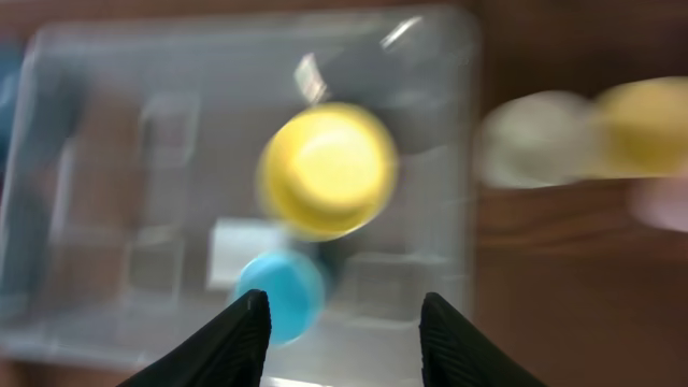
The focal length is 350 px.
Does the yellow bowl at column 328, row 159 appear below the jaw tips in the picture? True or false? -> false
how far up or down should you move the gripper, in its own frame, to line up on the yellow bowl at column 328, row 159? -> 1.9in down
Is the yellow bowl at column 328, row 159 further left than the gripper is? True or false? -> true
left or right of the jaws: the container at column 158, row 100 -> left
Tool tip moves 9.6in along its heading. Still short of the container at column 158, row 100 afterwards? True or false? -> true
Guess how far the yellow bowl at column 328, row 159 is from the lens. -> 14.2in
